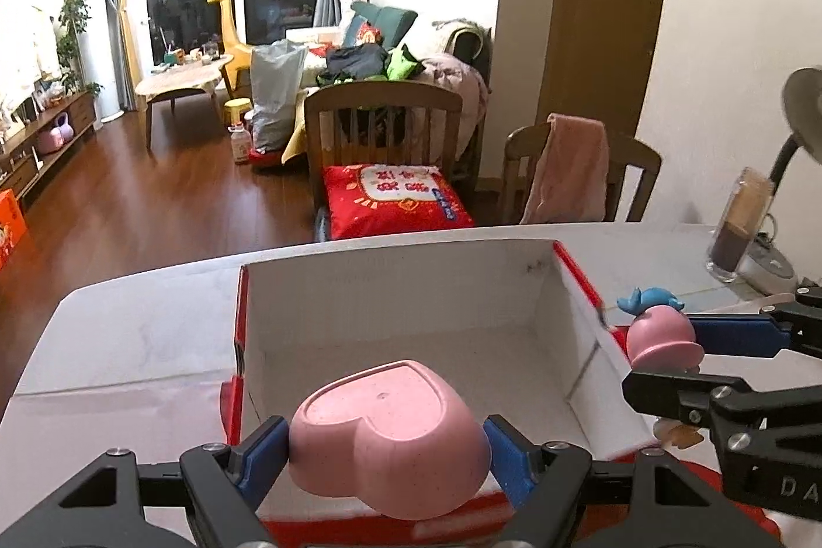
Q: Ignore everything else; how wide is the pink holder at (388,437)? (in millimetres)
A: 64
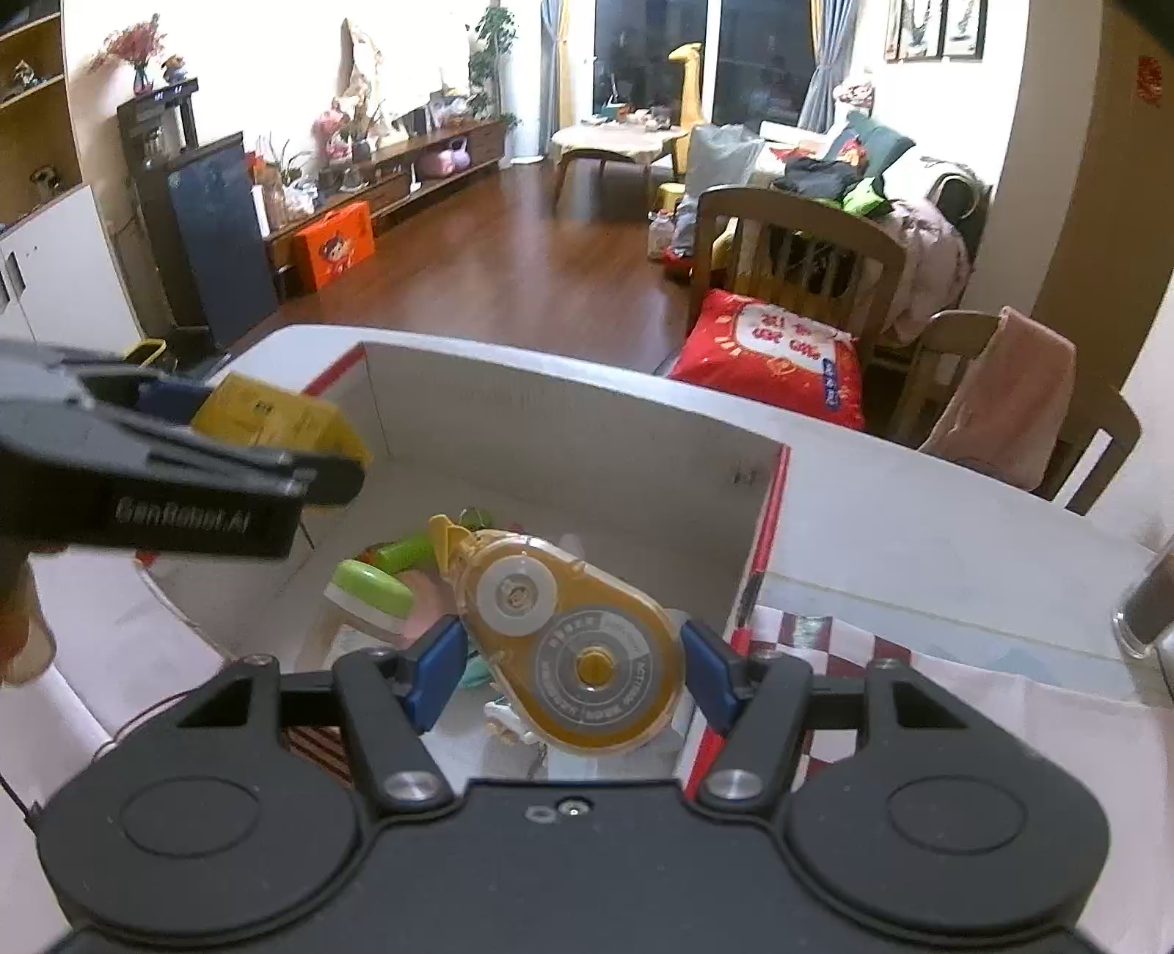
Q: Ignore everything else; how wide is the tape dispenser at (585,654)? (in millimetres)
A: 40
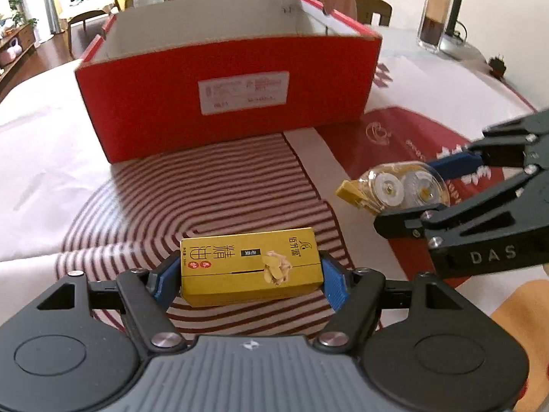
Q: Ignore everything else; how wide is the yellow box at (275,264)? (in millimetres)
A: 32
